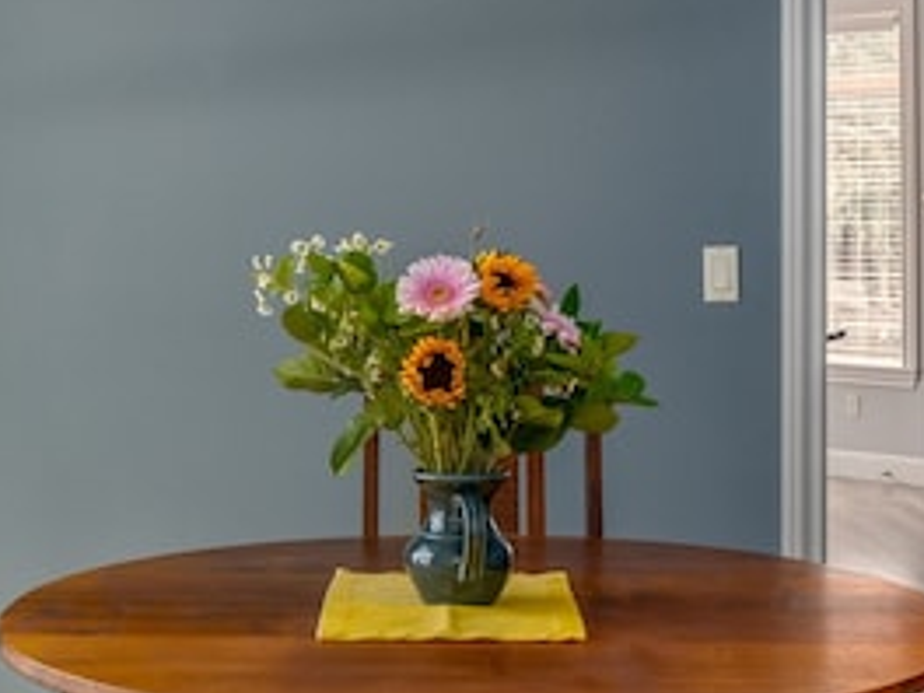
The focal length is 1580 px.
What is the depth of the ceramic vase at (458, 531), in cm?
188.9
